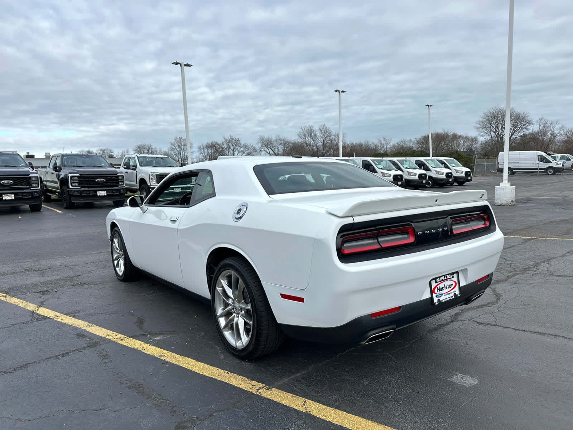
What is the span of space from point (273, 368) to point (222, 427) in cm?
80

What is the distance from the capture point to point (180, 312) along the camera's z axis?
4559 mm

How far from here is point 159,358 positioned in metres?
3.47

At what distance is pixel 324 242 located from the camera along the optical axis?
2.61 metres

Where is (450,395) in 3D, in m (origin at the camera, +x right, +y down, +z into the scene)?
(1.07, 1.17, 2.82)

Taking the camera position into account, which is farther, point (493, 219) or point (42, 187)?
point (42, 187)

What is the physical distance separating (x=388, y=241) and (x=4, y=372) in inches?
119

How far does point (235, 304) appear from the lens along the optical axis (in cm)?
341

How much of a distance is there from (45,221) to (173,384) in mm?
12085

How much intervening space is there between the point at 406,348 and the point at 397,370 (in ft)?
1.32

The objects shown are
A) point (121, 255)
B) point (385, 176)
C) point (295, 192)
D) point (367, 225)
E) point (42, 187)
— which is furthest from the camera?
point (385, 176)

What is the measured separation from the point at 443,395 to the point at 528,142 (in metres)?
79.1

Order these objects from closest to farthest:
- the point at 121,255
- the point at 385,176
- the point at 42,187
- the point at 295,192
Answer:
1. the point at 295,192
2. the point at 121,255
3. the point at 42,187
4. the point at 385,176

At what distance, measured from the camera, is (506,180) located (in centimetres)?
1534

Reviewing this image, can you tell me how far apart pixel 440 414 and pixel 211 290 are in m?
1.93

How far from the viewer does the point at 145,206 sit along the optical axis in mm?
4902

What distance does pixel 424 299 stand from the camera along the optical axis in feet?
9.77

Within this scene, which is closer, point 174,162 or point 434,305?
point 434,305

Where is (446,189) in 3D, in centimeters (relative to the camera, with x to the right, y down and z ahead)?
(999, -162, 2700)

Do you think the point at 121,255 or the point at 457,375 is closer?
the point at 457,375

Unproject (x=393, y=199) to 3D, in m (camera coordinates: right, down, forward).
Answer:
(0.71, -0.11, 2.86)

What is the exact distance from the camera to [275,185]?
358 centimetres

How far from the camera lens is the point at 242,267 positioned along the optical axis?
3.19 meters
